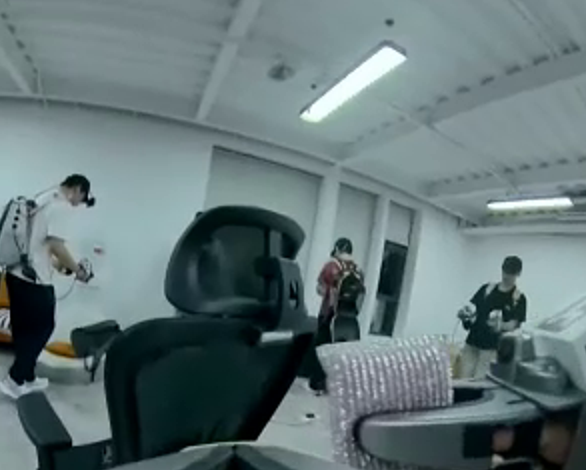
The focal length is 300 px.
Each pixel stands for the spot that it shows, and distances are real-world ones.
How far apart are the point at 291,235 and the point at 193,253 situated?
20.6 cm

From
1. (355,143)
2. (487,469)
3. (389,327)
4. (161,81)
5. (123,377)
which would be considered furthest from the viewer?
(389,327)

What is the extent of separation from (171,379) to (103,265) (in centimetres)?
313.8

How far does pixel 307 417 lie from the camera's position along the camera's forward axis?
2.235 metres

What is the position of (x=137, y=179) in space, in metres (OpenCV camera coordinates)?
(-1.716, -0.689, 3.132)

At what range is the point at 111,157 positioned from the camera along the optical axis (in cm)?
301.1

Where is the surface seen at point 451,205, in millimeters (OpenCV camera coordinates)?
(2584, -547, 4906)

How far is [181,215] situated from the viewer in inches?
131.33

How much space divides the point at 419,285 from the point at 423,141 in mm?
2304

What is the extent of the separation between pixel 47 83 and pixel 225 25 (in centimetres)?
216.3

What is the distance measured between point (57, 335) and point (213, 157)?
8.831 feet

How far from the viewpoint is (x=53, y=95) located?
2.594 meters

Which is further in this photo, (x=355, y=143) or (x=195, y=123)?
(x=355, y=143)

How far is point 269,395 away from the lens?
621 millimetres

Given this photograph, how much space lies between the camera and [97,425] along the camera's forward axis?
4.619ft

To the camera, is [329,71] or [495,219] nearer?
[329,71]

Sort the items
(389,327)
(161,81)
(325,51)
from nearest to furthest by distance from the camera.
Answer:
1. (325,51)
2. (161,81)
3. (389,327)

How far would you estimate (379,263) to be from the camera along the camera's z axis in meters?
4.470

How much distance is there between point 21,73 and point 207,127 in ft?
6.960

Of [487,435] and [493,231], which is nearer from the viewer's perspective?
[487,435]

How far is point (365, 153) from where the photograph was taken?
376.4 centimetres

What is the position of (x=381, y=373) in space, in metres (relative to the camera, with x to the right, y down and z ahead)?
(0.057, 0.083, 0.174)

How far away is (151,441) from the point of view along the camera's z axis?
36.9 centimetres
